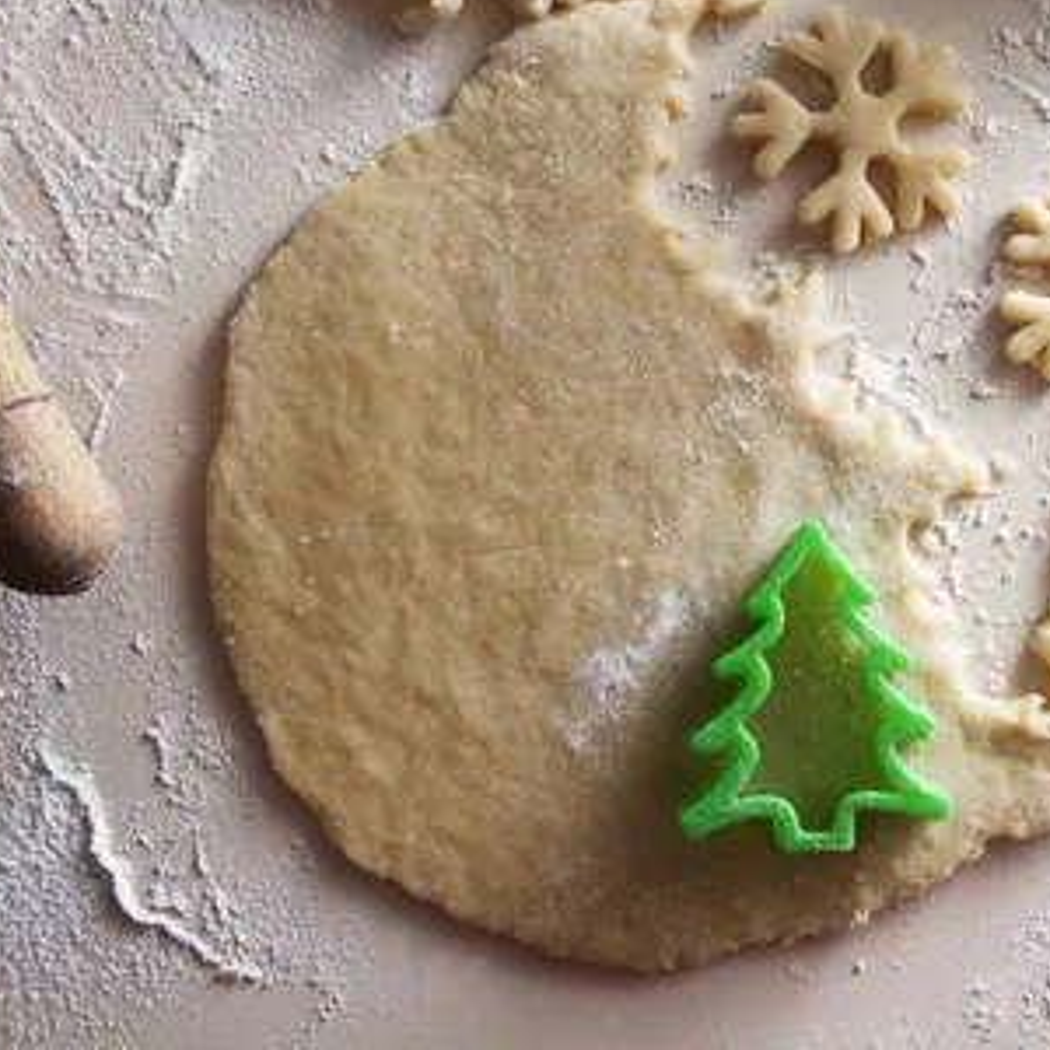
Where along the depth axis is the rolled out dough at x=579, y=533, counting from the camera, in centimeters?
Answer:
about 76.6 cm
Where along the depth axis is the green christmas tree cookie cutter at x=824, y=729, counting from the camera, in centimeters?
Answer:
about 74.1 cm
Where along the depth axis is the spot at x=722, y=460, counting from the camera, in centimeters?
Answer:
about 76.9 cm
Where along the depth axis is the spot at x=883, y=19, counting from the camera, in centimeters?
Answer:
about 80.1 cm
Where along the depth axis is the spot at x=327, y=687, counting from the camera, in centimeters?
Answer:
about 76.0 cm
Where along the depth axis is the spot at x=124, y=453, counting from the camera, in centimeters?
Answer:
about 77.7 cm
